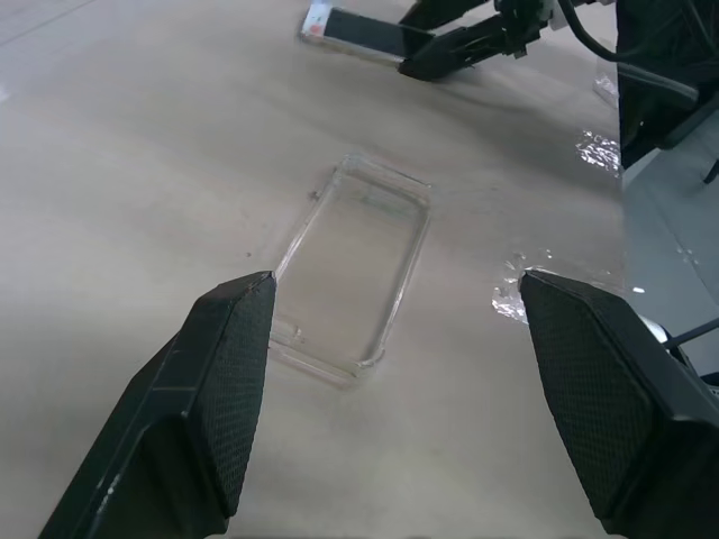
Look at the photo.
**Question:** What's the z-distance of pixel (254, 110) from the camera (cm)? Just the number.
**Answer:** 26.6

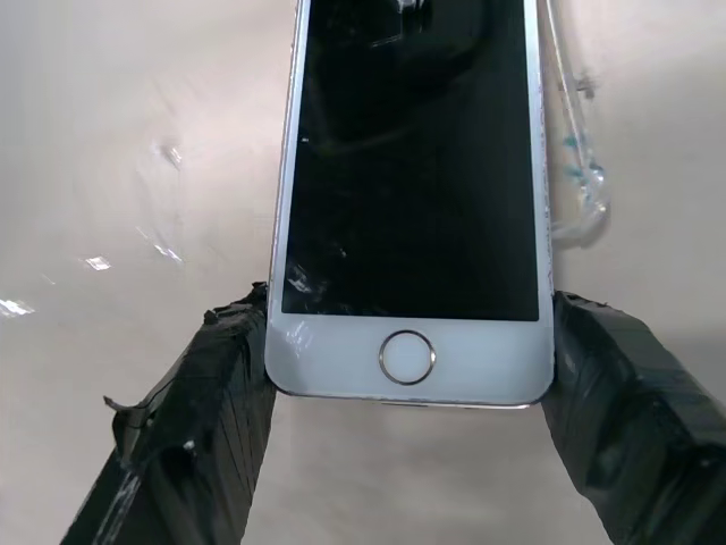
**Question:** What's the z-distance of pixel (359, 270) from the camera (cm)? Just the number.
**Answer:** 8.9

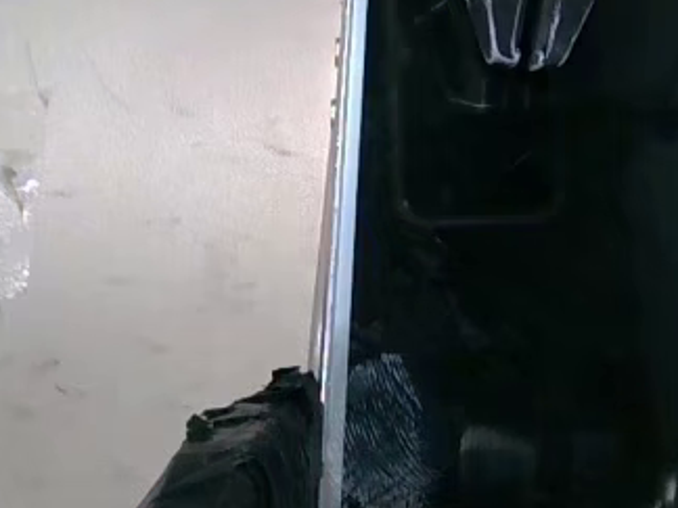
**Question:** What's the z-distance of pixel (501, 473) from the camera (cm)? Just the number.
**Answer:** 9.3

